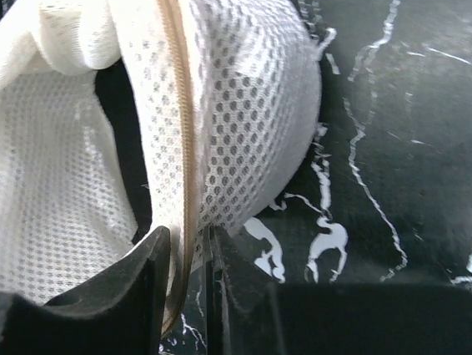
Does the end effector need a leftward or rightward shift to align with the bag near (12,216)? Left
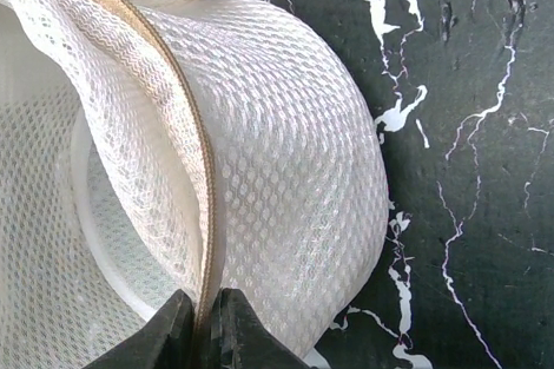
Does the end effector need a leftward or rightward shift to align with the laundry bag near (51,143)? Left
